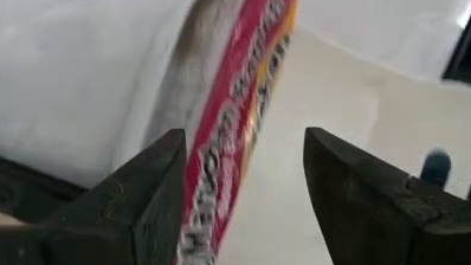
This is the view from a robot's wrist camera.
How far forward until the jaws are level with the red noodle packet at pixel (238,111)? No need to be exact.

1 inch in the pointing direction.

